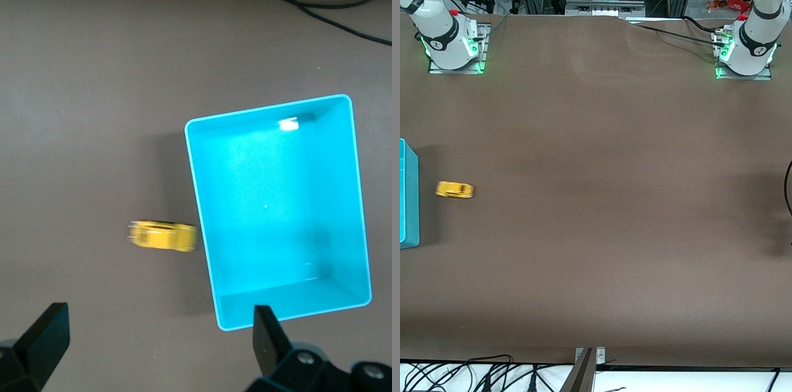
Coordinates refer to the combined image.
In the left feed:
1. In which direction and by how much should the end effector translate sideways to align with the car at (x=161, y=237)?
The horizontal offset in the image from the tool tip to the car at (x=161, y=237) is 25 mm to the left.
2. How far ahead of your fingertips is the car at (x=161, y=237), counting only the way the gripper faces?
The along-axis distance from the fingertips to the car at (x=161, y=237) works out to 364 mm.
